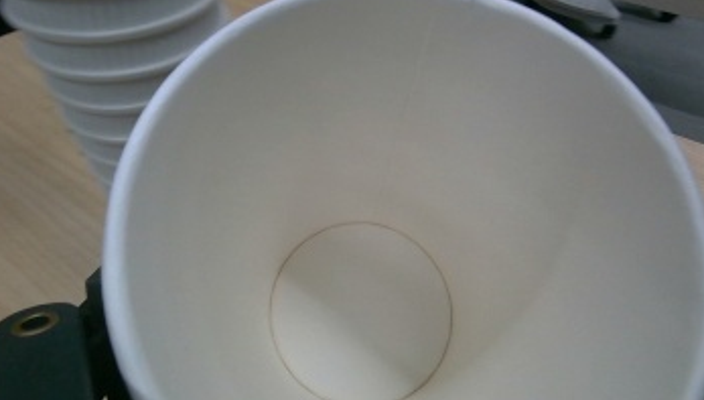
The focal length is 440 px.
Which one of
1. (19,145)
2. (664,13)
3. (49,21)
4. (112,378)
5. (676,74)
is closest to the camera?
(112,378)

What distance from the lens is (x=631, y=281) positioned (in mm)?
71

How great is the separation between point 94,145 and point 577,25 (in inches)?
79.68

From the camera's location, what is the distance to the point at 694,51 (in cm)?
166.9

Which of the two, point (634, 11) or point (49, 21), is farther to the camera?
point (634, 11)

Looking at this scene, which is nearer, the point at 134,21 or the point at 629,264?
the point at 629,264

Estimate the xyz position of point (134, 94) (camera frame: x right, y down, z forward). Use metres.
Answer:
(-0.079, -0.038, 0.156)

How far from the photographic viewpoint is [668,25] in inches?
71.03

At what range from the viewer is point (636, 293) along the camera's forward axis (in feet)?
0.229

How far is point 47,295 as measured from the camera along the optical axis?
10.59 inches

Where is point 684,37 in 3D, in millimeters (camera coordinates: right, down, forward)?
(1299, -636, 1739)

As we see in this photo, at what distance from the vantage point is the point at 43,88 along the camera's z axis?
41.7 cm

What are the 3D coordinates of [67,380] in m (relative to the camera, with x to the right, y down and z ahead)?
(-0.032, 0.021, 0.049)

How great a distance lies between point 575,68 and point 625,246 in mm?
30

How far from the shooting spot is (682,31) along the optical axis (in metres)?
1.773

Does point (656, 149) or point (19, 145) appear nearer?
point (656, 149)

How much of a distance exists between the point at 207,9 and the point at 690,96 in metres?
1.783

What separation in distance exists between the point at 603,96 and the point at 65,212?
13.71 inches

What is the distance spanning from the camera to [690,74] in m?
1.561

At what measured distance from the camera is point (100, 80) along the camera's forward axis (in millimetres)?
149

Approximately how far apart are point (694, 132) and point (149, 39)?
1.633 m

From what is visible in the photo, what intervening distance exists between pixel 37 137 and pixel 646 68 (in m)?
1.837

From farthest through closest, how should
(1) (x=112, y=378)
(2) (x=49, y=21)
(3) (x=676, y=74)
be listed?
(3) (x=676, y=74), (2) (x=49, y=21), (1) (x=112, y=378)
